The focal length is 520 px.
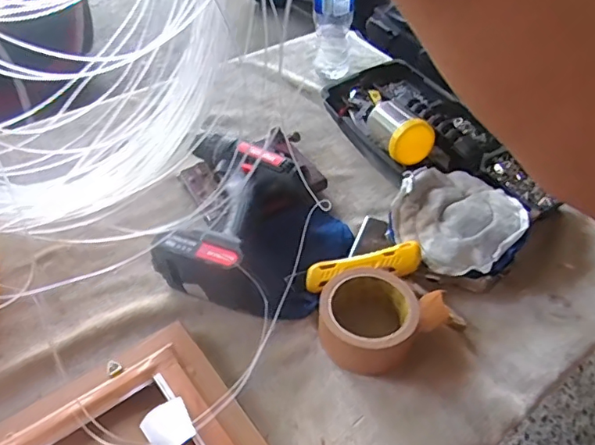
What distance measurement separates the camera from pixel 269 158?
2.103 feet

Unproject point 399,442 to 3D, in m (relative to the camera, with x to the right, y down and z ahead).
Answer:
(0.094, 0.201, 0.479)

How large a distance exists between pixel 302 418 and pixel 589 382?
1163mm

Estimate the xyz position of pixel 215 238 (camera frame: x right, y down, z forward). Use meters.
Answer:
(-0.088, 0.017, 0.565)

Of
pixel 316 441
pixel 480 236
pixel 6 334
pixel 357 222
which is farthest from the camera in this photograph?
pixel 357 222

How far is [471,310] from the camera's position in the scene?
1.887ft

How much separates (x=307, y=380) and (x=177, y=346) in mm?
133

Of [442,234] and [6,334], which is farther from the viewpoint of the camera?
[442,234]

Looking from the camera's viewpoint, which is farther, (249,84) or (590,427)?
(590,427)

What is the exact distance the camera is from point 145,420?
467mm

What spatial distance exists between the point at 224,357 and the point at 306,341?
0.283ft

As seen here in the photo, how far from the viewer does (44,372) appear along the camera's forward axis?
51.5 cm

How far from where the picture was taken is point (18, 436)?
453 millimetres

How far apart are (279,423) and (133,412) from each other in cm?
13.3

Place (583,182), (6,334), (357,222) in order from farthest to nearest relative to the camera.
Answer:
(357,222)
(6,334)
(583,182)

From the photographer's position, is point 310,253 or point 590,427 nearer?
point 310,253

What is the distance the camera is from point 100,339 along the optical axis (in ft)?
1.781

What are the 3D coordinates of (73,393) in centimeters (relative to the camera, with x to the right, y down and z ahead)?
(-21.2, 16.2, 49.7)

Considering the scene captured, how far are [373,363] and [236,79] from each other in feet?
1.830

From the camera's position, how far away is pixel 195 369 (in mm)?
503

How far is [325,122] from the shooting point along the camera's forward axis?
2.657 feet

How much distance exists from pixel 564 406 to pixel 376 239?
3.228 feet

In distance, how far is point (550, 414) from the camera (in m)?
1.285
